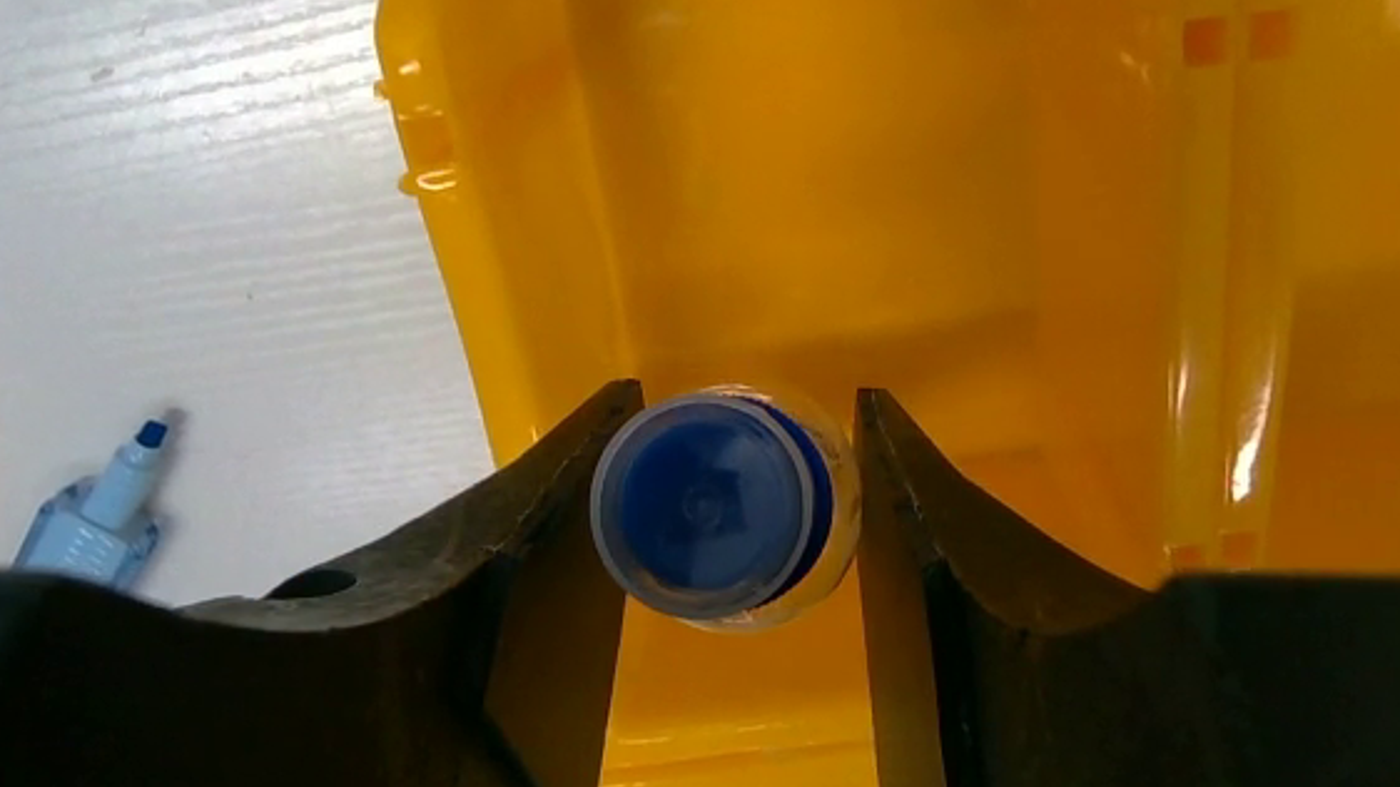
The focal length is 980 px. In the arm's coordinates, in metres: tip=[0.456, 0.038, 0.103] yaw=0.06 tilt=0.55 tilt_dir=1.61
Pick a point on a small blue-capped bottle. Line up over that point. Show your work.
Small blue-capped bottle: pixel (726, 494)
Where the gripper would land: (745, 407)
Offset right in the picture ≈ -0.002 m
Offset up in the picture ≈ 0.003 m
Picture right, in the arm's axes = (cos(yaw), sin(yaw)) = (cos(0.06), sin(0.06)) = (0.998, 0.060)
Picture up, in the arm's axes = (-sin(yaw), cos(yaw)) = (-0.060, 0.998)
Move = offset right · picture right + offset up · picture up = -0.002 · (0.998, 0.060) + 0.003 · (-0.060, 0.998) = (-0.002, 0.003) m
Goal = tip + move = (0.456, 0.038) + (-0.002, 0.003) = (0.454, 0.041) m
Length of the move = √((-0.002)² + 0.003²) = 0.004 m
Lined up before the move (within 0.02 m)? 0.004 < 0.02, so yes
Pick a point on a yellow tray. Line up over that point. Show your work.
Yellow tray: pixel (1057, 65)
Where the gripper would land: (745, 407)
Offset right in the picture ≈ 0.062 m
Offset up in the picture ≈ 0.044 m
Picture right, in the arm's axes = (cos(yaw), sin(yaw)) = (cos(0.06), sin(0.06)) = (0.998, 0.060)
Picture up, in the arm's axes = (-sin(yaw), cos(yaw)) = (-0.060, 0.998)
Move = offset right · picture right + offset up · picture up = 0.062 · (0.998, 0.060) + 0.044 · (-0.060, 0.998) = (0.059, 0.048) m
Goal = tip + move = (0.456, 0.038) + (0.059, 0.048) = (0.515, 0.086) m
Length of the move = √(0.059² + 0.048²) = 0.076 m
Lined up before the move (within 0.02 m)? 0.076 ≥ 0.02, so no
